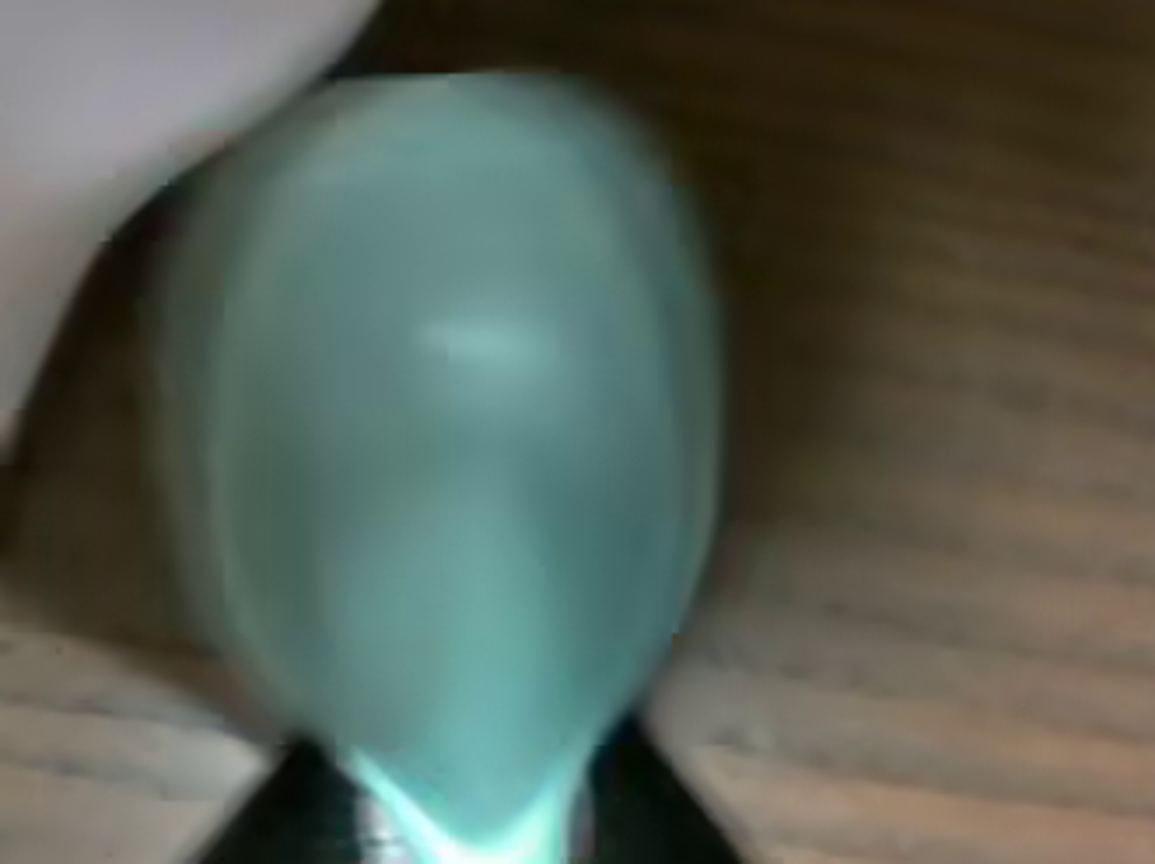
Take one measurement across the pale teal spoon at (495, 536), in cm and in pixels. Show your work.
Physical size ≈ 3.9 cm
Endpoints: (183, 536), (708, 536)
Size in pixels = 708 - 183 = 525 px
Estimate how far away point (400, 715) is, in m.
0.082
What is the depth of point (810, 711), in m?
0.097
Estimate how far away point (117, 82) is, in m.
0.065
